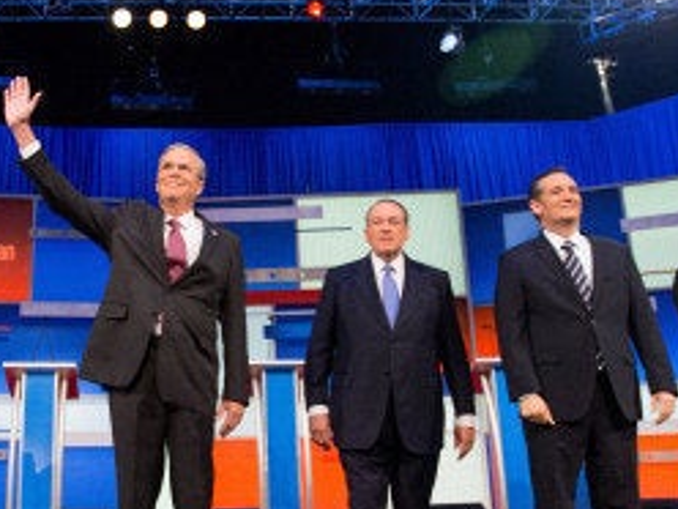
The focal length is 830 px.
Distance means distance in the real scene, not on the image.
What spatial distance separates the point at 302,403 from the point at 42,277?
3.57 metres

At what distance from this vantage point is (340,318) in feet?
11.0

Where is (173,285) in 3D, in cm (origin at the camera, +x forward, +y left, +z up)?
(277, 57, -11)

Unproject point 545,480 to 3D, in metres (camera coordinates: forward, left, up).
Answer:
(2.98, -0.69, -0.77)

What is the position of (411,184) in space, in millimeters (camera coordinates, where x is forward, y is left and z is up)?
(10194, -822, 838)

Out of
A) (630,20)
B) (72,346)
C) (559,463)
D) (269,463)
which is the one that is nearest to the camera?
(559,463)

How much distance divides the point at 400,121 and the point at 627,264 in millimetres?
7838

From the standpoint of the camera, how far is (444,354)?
11.0 ft

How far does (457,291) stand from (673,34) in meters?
4.88

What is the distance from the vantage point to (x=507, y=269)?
322 cm

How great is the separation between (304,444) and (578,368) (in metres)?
2.32

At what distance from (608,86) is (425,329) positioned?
350 inches

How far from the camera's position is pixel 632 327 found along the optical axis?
3.28m

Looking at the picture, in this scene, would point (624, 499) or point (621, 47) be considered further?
point (621, 47)

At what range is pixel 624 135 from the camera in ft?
34.2

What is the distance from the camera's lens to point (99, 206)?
2898 mm

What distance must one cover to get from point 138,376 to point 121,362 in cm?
7

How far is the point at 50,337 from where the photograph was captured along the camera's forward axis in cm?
779

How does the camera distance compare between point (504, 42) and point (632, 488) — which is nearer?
point (632, 488)

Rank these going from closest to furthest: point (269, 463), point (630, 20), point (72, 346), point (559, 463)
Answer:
point (559, 463), point (269, 463), point (72, 346), point (630, 20)

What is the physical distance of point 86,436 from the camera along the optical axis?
732 centimetres

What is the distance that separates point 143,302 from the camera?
2.72 metres

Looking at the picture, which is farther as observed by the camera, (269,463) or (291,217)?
(291,217)
